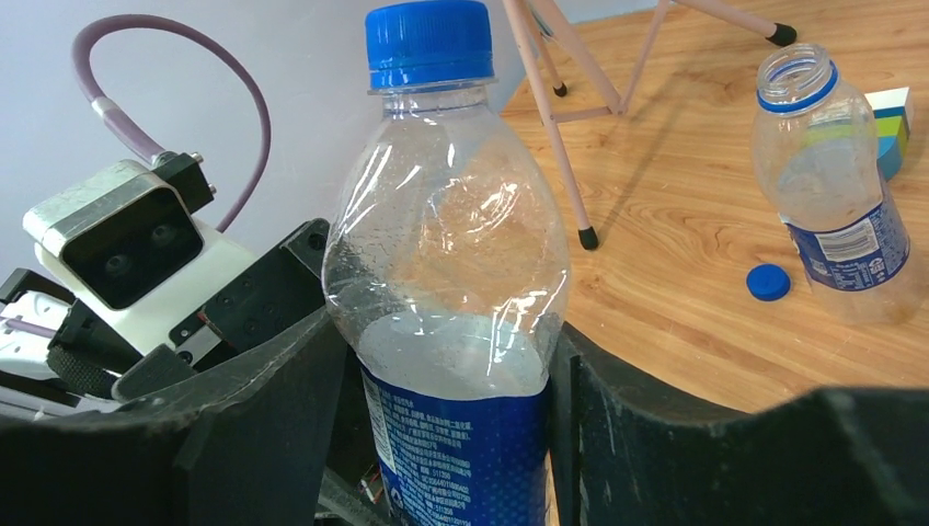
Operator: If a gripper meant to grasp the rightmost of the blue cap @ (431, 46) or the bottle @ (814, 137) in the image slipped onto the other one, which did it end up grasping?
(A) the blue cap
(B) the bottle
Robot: A
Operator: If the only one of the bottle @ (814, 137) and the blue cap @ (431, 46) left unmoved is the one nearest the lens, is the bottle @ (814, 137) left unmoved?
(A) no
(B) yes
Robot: A
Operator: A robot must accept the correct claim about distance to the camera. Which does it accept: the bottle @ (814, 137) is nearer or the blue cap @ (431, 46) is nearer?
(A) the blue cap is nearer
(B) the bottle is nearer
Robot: A
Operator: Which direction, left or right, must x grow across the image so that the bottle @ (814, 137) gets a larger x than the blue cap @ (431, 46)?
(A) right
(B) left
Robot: A
